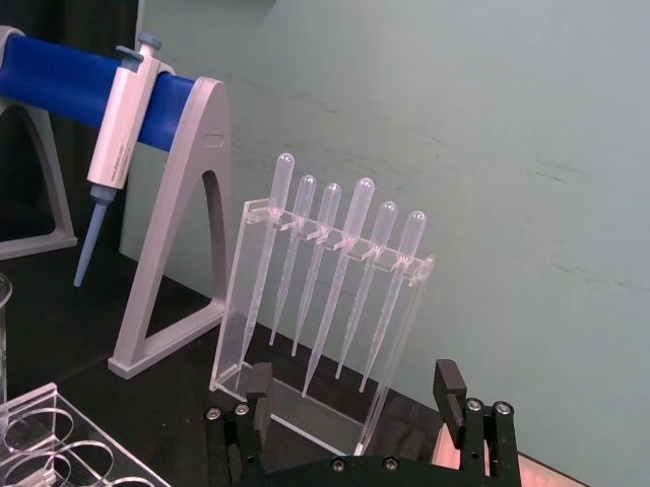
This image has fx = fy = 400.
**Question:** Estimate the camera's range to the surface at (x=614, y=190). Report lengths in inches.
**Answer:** 21.8

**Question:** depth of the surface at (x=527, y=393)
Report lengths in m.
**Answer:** 0.671

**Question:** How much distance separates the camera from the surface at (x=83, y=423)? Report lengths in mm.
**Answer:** 244

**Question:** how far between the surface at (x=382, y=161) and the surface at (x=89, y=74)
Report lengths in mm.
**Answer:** 447

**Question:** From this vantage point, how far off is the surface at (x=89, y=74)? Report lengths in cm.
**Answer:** 39.6

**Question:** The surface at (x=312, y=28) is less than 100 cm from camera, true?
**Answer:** Yes.

